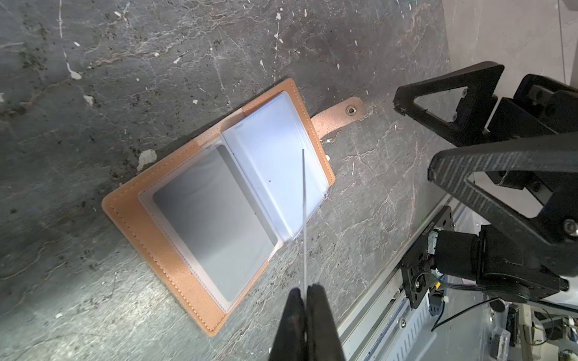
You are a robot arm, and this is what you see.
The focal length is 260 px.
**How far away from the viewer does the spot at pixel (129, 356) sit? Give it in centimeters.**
15.9 cm

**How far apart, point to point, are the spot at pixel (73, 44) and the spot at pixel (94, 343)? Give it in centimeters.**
14.2 cm

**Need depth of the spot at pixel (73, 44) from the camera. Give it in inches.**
5.4 in

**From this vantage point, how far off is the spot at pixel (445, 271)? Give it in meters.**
0.394 m

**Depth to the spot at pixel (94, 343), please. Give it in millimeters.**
149 mm

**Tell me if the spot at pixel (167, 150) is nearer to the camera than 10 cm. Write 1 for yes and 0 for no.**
0

